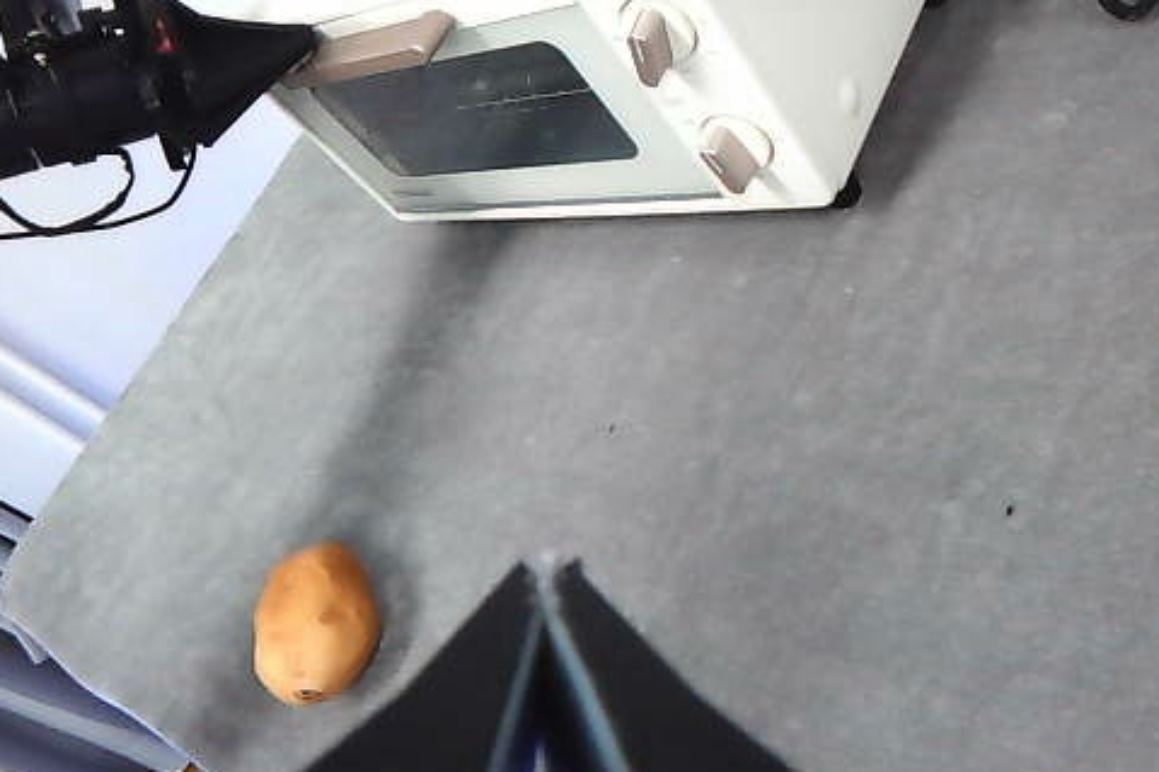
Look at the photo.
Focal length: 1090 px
The potato @ (318, 611) — how wide is it in reality? -> 64 millimeters.
What's the distance to the potato @ (318, 611) from the camera position? -> 565 millimeters.
